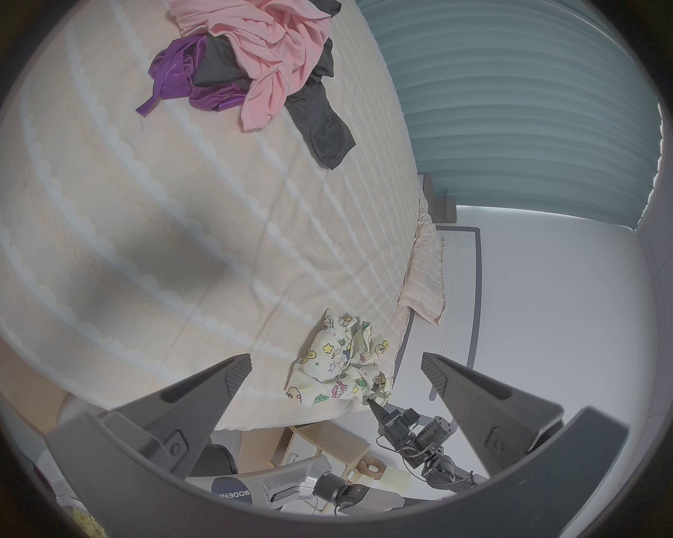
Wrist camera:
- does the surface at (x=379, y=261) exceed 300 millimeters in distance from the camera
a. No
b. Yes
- b.
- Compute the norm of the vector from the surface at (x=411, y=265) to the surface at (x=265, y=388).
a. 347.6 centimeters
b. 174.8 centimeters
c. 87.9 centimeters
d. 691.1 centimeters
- c.
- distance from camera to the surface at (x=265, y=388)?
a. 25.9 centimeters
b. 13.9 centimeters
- a.
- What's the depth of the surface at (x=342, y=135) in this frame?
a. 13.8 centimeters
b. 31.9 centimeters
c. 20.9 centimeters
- b.
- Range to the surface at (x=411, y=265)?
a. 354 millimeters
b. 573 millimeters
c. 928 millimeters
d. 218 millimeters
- c.
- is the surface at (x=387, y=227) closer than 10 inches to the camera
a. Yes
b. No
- b.
